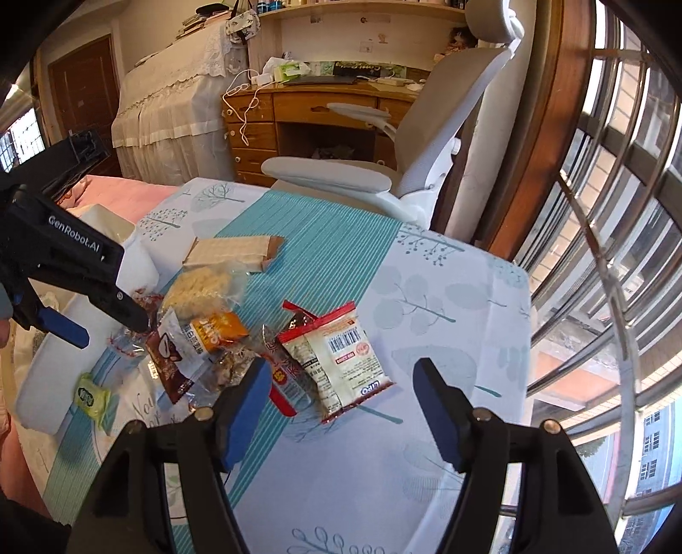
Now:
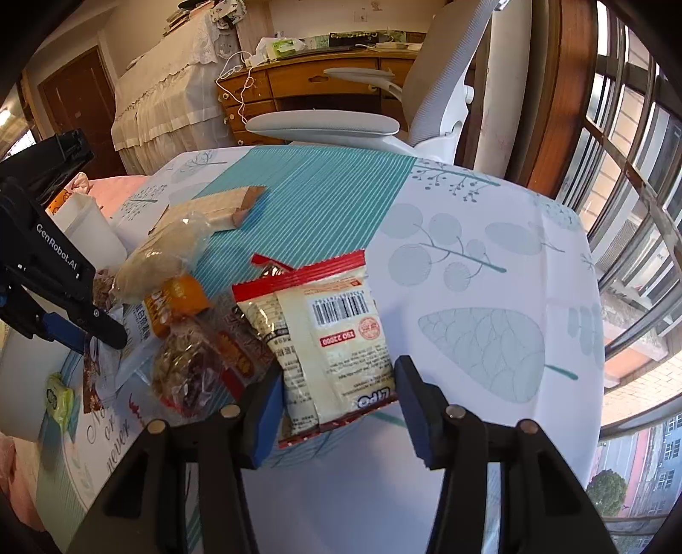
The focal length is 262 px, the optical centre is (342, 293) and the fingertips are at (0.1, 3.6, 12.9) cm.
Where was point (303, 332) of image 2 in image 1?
[326, 358]
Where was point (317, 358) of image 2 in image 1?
[335, 371]
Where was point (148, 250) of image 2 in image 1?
[193, 285]
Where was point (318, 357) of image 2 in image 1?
[336, 370]
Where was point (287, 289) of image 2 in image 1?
[311, 332]
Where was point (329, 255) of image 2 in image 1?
[335, 303]
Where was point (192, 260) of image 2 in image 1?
[232, 297]
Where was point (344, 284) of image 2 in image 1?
[344, 324]
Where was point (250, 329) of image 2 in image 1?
[286, 354]
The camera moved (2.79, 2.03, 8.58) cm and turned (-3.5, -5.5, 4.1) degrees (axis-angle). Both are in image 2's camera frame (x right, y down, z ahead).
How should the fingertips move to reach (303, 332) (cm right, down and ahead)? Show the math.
In image 1: (326, 358)
Lens distortion: small
Corrected for the turn = (326, 358) rotated by (3.5, 5.5, -4.1) degrees = (355, 341)
Parallax in x = 355 − 303 = 52 px
Pixels from centre = 355 − 342 = 13 px
Depth = (focal length × move right − pixels from centre × move ahead) ÷ parallax = (262 × 2.79 − 13 × 8.58) ÷ 52 = (730.98 − 111.54) ÷ 52 = 619.44 ÷ 52 = 11.9 cm
Right of the camera = (x − centre x) × depth ÷ focal length = (303 − 342) × 11.9 ÷ 262 = -1.8 cm
Down from the camera = (y − centre y) × depth ÷ focal length = (332 − 293) × 11.9 ÷ 262 = 1.8 cm
Offset = (right, down, depth) − fingertips = (-1.8, 1.8, 11.9) − (0.1, 3.6, 12.9) = (-1.9, -1.8, -1.0) cm
Between the fingers? no
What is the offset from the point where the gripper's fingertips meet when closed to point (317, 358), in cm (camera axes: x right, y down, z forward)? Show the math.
In image 1: (335, 371)
Lens distortion: small
Corrected for the turn = (335, 371) rotated by (3.5, 5.5, -4.1) degrees = (365, 353)
Parallax in x = 365 − 317 = 48 px
Pixels from centre = 365 − 342 = 23 px
Depth = (focal length × move right − pixels from centre × move ahead) ÷ parallax = (262 × 2.79 − 23 × 8.58) ÷ 48 = (730.98 − 197.34) ÷ 48 = 533.64 ÷ 48 = 11.1 cm
Right of the camera = (x − centre x) × depth ÷ focal length = (317 − 342) × 11.1 ÷ 262 = -1.1 cm
Down from the camera = (y − centre y) × depth ÷ focal length = (358 − 293) × 11.1 ÷ 262 = 2.8 cm
Offset = (right, down, depth) − fingertips = (-1.1, 2.8, 11.1) − (0.1, 3.6, 12.9) = (-1.2, -0.8, -1.8) cm
Between the fingers? maybe
